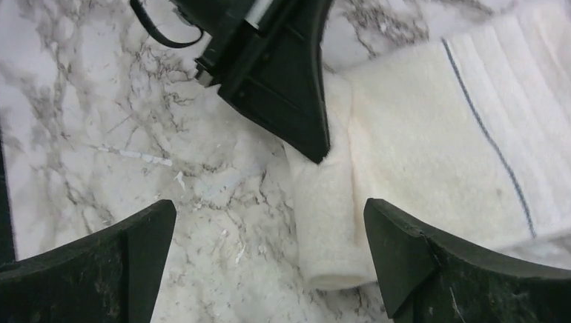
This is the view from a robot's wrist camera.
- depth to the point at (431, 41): 10.0in.
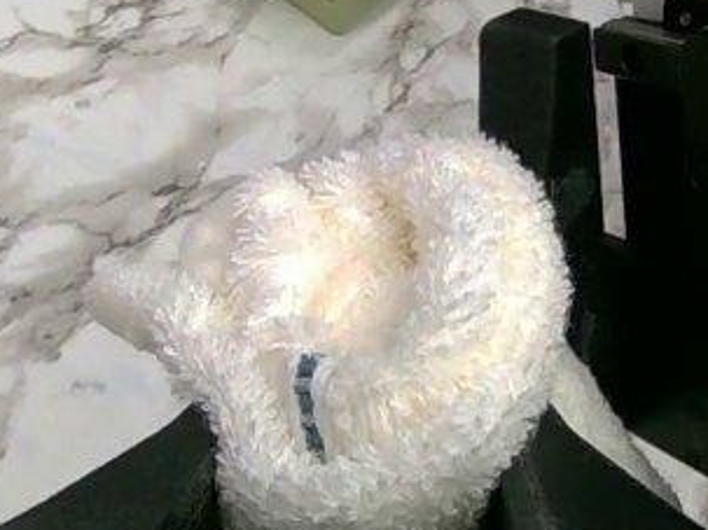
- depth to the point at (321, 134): 21.0in.
